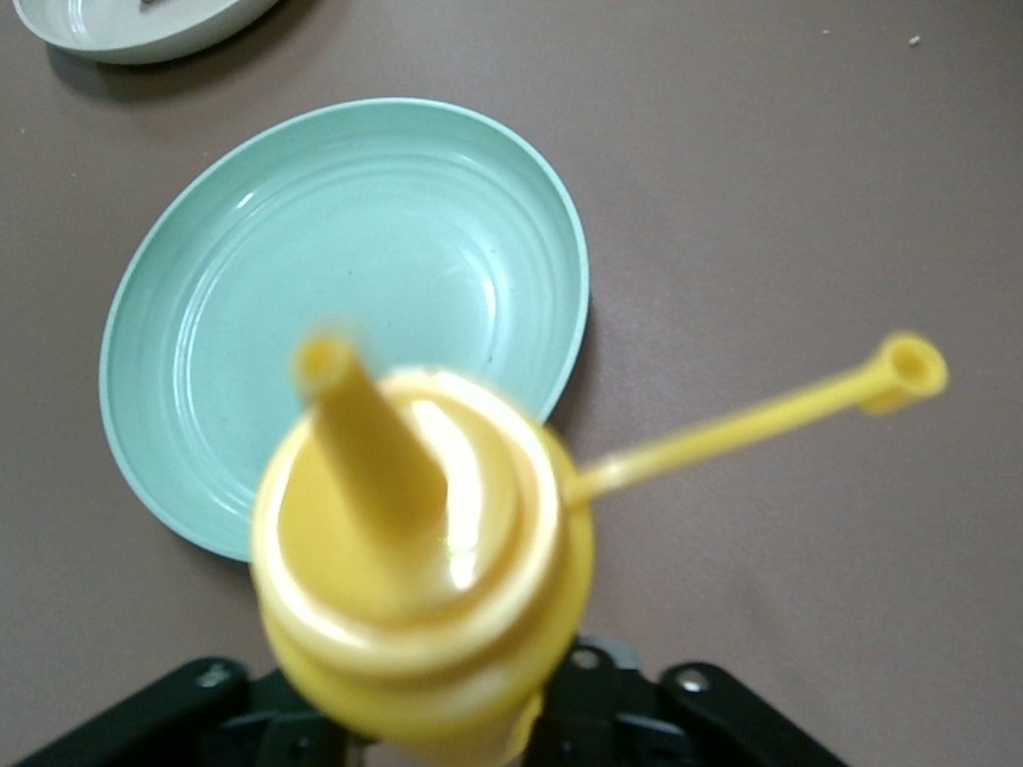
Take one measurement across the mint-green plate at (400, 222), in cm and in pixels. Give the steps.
Actual size: about 19.6 cm
Edges: (103, 418), (568, 197)
Size in pixels = sqrt((568 - 103)^2 + (418 - 197)^2) = 515 px
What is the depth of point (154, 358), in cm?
25.7
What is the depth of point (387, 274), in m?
0.261
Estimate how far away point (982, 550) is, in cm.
18.9
